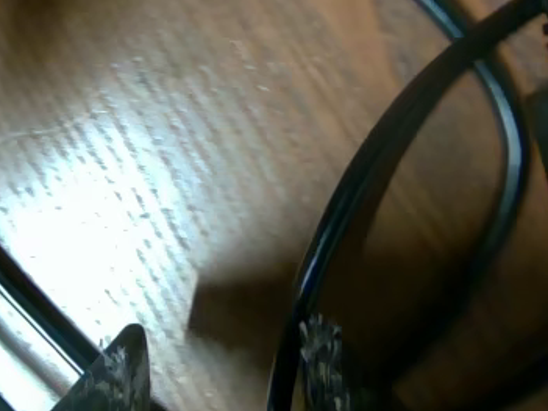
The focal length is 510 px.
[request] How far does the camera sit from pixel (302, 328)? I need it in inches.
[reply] 4.0 inches.
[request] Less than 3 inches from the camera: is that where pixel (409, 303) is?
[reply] No.
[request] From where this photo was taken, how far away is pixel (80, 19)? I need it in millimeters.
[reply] 100 millimeters.
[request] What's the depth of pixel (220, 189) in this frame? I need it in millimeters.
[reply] 103 millimeters.
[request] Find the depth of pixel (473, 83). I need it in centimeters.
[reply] 9.6 centimeters.
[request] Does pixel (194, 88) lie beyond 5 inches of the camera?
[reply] No.
